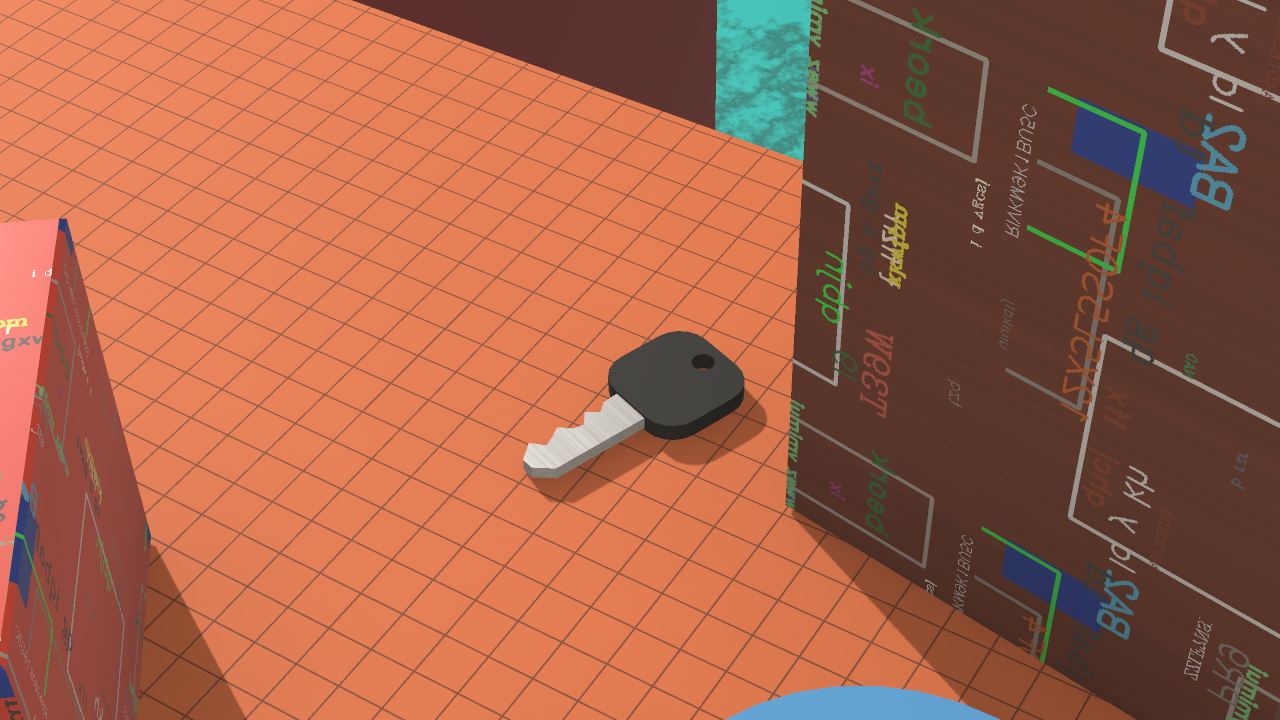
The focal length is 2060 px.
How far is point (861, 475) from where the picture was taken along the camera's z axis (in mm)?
313

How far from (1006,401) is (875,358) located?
2.2 cm

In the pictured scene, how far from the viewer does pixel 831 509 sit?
1.059 feet

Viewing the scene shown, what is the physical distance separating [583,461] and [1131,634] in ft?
0.31

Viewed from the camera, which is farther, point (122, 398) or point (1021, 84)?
point (122, 398)

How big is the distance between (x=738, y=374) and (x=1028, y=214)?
9.8 cm

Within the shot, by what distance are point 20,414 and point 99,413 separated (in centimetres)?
4.0

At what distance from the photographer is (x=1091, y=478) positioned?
278 millimetres

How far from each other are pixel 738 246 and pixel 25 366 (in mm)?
154

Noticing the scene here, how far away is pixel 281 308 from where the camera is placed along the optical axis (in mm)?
368

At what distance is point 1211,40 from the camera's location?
8.89 inches

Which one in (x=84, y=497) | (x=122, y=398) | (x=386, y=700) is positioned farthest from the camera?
(x=122, y=398)

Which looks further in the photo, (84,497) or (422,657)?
(422,657)

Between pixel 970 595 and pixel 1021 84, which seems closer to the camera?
pixel 1021 84

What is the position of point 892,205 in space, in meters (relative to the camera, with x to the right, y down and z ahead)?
(0.034, -0.021, 0.275)

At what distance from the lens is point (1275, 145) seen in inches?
8.96

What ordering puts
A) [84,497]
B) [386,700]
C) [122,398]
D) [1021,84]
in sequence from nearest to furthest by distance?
[1021,84] < [84,497] < [386,700] < [122,398]

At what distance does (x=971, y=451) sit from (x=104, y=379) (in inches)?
4.94

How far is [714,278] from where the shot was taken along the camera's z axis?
372 millimetres

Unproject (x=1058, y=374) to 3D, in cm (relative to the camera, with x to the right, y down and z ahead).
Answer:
(5.5, 0.2, 27.1)

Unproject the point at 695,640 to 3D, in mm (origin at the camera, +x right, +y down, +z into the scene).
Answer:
(8, 42, 312)

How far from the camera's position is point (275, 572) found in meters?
0.32

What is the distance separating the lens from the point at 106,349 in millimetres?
361
